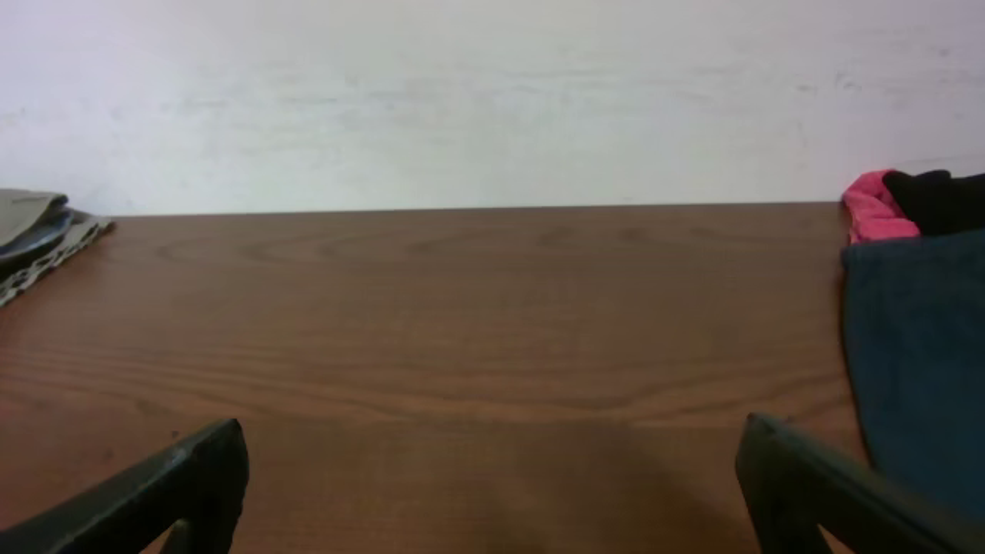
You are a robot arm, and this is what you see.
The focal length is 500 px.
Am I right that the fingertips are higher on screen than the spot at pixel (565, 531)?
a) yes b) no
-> a)
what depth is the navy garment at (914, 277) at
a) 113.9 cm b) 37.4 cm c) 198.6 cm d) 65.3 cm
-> b)
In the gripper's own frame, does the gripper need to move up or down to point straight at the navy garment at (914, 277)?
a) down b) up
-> a)
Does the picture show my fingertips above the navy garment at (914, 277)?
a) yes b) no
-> b)
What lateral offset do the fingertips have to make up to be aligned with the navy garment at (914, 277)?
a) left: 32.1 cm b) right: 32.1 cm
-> b)
